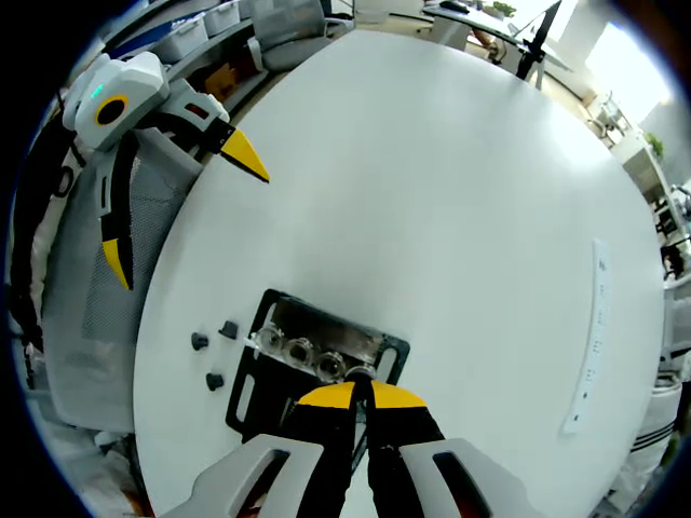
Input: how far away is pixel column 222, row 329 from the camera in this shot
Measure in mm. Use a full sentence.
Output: The distance from the camera to pixel column 222, row 329 is 185 mm.
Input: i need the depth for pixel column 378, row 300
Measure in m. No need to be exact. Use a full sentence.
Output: Pixel column 378, row 300 has a depth from the camera of 0.20 m.
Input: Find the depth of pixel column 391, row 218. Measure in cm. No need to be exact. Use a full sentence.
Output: The z-distance from the camera to pixel column 391, row 218 is 22 cm.
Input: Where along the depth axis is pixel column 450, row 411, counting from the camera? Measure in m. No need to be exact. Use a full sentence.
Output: Looking through the camera, pixel column 450, row 411 is about 0.18 m away.
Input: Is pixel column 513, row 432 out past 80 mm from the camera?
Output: yes
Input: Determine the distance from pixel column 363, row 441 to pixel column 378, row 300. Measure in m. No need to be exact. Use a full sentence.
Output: The distance separating pixel column 363, row 441 and pixel column 378, row 300 is roughly 0.13 m.
